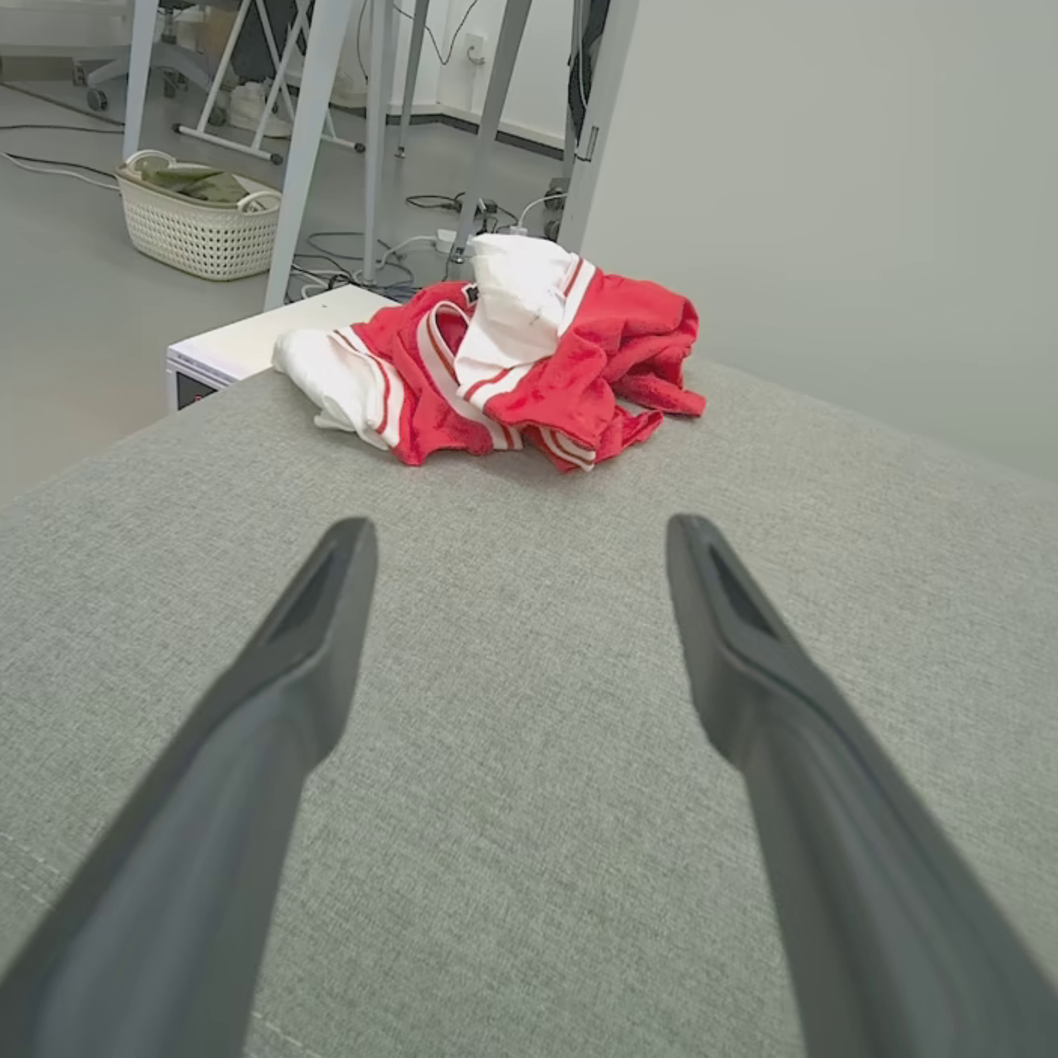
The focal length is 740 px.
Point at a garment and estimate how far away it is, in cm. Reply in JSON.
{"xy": [490, 366], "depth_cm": 35.9}
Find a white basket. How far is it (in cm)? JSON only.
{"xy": [202, 238], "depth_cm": 132.8}
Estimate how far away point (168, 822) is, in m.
0.062
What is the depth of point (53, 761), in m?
0.226
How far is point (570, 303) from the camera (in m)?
0.423
